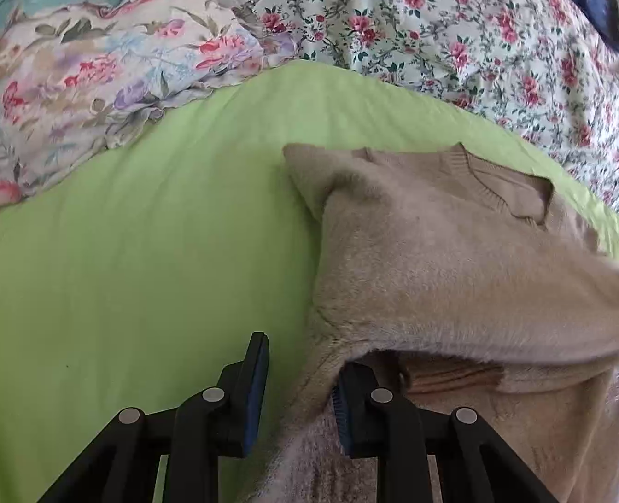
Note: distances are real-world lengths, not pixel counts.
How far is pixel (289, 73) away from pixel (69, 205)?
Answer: Somewhere around 11.7in.
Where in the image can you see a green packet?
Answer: This image doesn't seem to have a green packet in it.
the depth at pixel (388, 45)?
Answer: 12.9in or so.
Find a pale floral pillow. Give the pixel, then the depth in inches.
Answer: (86, 83), 6.8in
